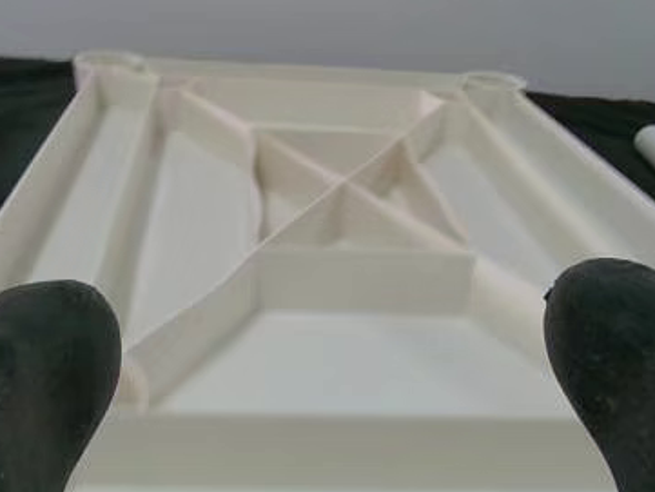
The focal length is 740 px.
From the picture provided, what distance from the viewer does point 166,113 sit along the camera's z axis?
53.2cm

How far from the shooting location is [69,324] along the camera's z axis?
0.286 ft

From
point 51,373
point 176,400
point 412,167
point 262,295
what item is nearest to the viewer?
point 51,373

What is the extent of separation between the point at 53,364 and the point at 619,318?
6.4 centimetres

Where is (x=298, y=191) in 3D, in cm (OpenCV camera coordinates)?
(-1.7, -3.2, 43.1)

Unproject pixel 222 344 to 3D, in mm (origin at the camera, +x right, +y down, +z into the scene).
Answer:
(-42, 39, 292)

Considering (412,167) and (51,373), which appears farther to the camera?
(412,167)

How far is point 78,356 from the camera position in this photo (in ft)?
0.286

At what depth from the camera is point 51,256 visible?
343 millimetres

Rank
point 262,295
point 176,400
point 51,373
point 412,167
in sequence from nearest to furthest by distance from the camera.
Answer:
point 51,373 < point 176,400 < point 262,295 < point 412,167

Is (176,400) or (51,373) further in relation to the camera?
(176,400)

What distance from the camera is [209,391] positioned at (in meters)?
0.258

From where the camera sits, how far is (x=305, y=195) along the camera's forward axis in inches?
16.82

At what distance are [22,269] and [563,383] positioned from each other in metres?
0.281

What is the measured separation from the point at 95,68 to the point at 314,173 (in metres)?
0.245

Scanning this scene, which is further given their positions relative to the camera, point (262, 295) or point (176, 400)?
point (262, 295)

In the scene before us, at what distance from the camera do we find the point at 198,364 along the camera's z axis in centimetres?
27.3

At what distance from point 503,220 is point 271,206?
131 millimetres

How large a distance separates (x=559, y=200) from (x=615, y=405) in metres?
0.359

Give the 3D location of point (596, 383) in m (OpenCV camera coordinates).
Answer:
(0.032, 0.017, 0.092)

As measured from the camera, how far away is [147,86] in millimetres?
548

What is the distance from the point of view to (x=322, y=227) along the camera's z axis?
38.3cm

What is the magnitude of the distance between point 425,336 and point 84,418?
0.246m
